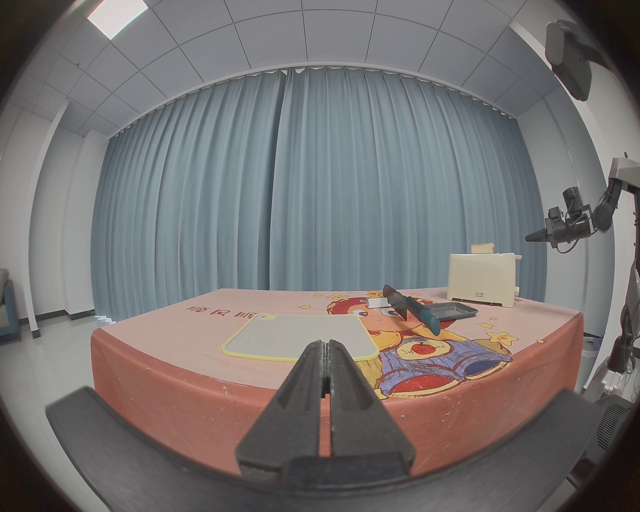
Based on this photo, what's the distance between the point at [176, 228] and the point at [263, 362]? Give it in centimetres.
161.3cm
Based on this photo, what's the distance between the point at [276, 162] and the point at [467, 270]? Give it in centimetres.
132.3cm
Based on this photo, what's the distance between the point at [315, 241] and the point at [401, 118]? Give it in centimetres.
134.2cm
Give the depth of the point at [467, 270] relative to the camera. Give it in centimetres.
45.2cm
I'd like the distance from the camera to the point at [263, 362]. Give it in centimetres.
22.0cm
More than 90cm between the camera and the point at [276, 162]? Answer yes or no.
yes
